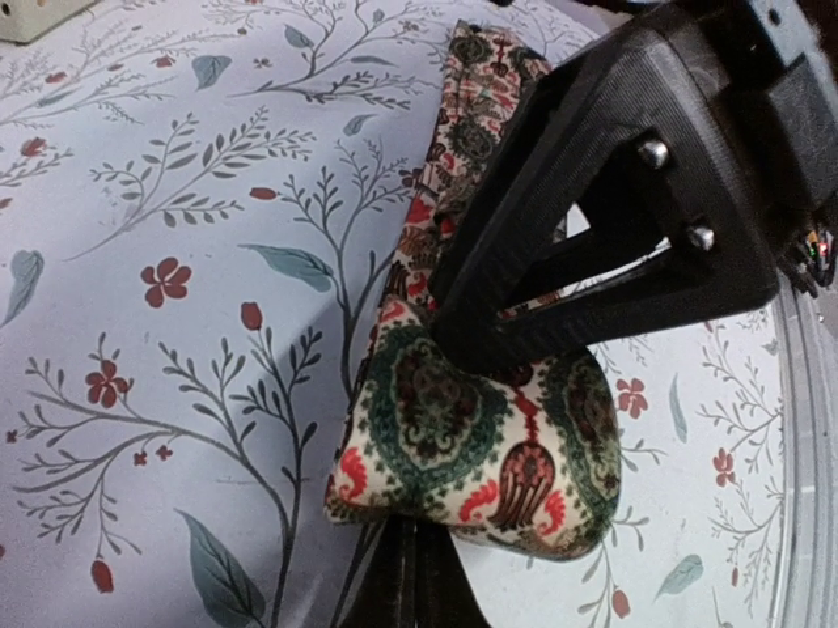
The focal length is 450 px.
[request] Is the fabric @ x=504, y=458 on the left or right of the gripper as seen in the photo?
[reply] right
